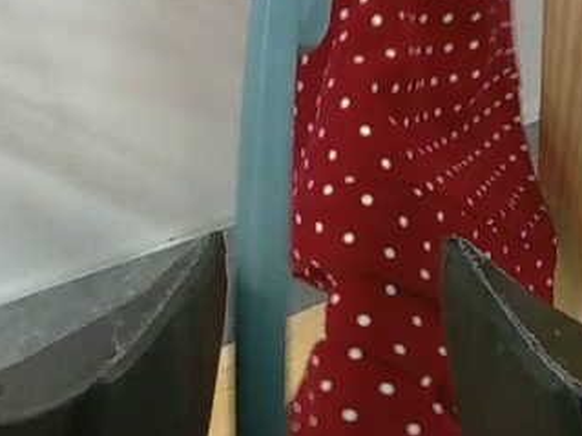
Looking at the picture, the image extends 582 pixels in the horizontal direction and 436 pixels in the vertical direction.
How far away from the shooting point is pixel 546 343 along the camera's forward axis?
0.09 metres

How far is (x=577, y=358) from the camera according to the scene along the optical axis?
0.274ft

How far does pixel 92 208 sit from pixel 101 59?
18.5 cm

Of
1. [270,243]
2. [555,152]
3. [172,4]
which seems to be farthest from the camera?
[172,4]

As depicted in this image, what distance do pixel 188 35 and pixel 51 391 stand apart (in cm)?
43.0

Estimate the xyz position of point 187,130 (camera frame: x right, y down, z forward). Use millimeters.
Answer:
(-82, -70, 569)

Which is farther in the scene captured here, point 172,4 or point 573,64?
point 172,4

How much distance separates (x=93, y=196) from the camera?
2.024ft

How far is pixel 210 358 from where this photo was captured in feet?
0.42

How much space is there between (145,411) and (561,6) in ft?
0.58

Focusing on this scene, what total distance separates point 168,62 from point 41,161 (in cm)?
13.9

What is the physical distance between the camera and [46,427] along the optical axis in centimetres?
6.1

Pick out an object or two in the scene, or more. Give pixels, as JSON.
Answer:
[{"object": "skirt", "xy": [400, 115]}]

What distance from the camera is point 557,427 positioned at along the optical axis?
6.9 cm

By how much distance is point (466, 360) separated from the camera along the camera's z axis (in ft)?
0.38

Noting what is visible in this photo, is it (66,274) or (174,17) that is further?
(66,274)

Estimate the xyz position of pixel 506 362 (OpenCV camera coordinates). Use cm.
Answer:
(2.7, 1.8, 8.9)

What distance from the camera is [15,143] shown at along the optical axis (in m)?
0.54
